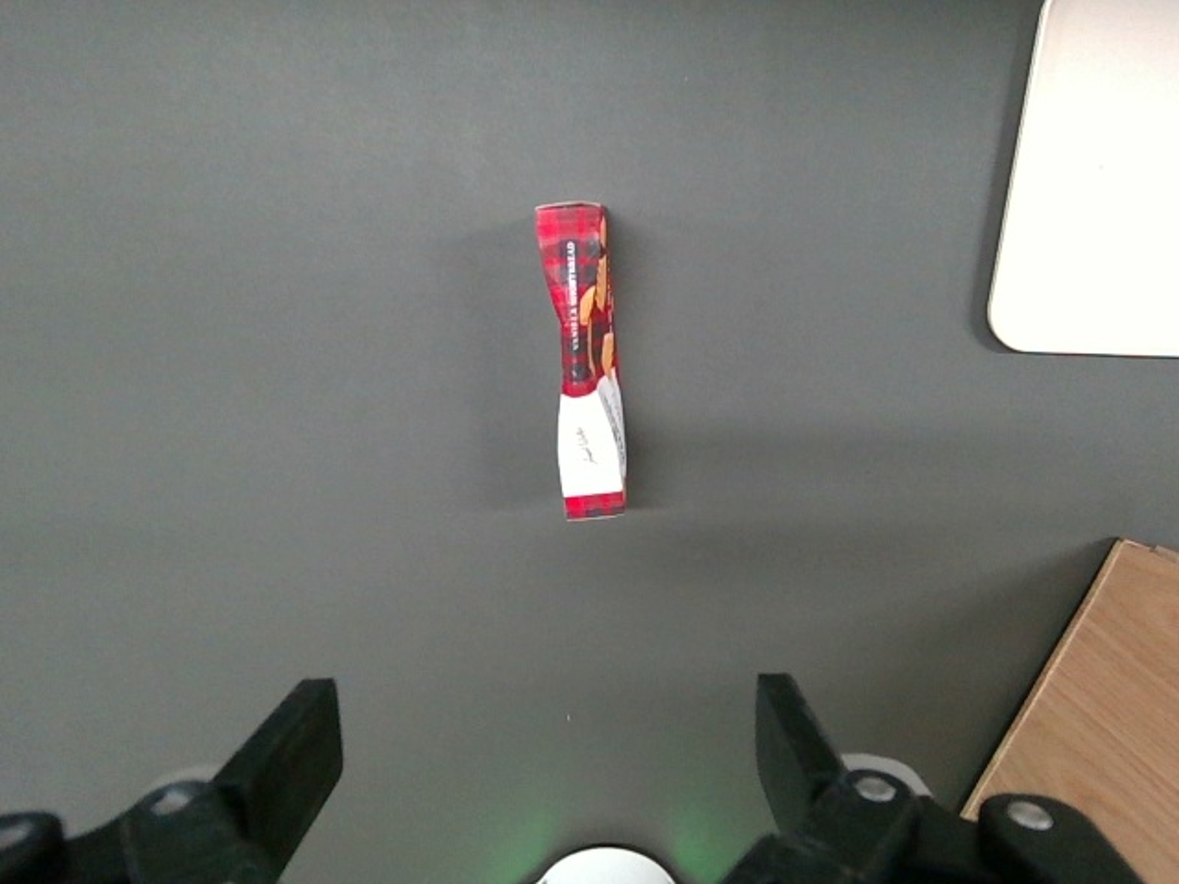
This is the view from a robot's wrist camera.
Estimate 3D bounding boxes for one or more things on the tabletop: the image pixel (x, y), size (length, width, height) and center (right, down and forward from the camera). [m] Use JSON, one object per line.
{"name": "red snack packet", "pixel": [571, 238], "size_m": [0.217, 0.046, 0.107], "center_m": [-0.002, -0.055, 0.517]}

